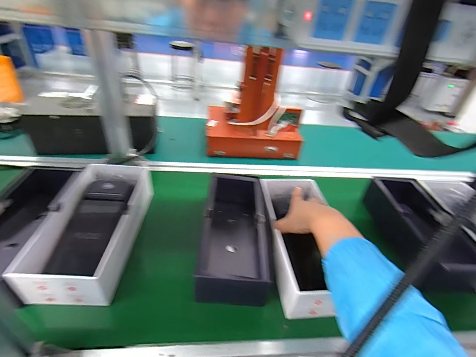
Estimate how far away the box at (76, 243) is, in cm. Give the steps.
Opposite edges: (0, 197), (152, 197)
Physical size ~ 27.4 cm
Apparent size = 152 - 0 = 152 px
Focal length ~ 260 px
Depth = focal length * physical size / apparent size = 260 * 27.4 / 152 = 46.9 cm
